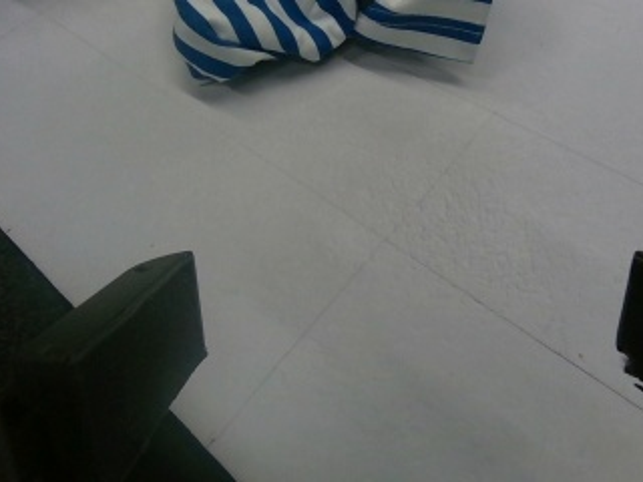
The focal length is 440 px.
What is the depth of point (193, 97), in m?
0.251
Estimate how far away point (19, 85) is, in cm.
26.8
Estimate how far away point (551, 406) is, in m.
0.159
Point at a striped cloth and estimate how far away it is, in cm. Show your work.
Location: (236, 35)
Edge pixels: (175, 41), (479, 41)
Size in the image = 479 - 175 = 304 px
True size: about 15.9 cm
Distance from the camera = focal length * true size / size in the image = 440 * 15.9 / 304 = 23.0 cm
